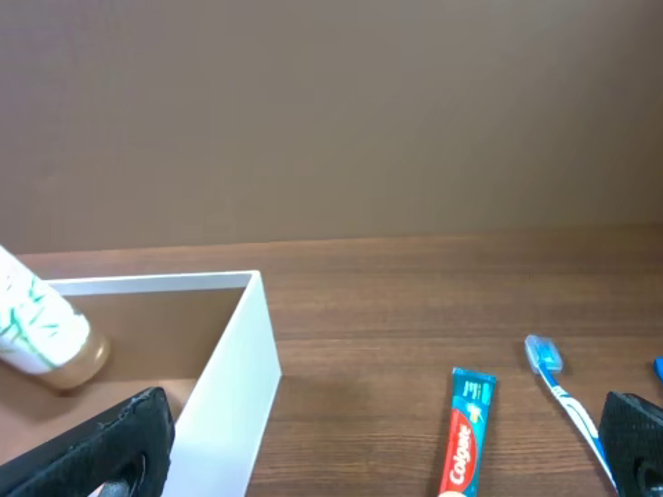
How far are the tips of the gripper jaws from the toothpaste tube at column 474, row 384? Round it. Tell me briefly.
Roughly 27 centimeters.
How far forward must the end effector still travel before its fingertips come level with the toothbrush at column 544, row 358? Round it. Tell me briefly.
Roughly 23 centimeters.
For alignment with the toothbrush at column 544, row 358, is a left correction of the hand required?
No.
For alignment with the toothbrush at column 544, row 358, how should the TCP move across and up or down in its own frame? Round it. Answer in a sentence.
Move the gripper 12 centimeters to the right and 17 centimeters down.
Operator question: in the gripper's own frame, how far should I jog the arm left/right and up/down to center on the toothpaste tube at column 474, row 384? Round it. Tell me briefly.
Go 6 centimeters to the right and 17 centimeters down.
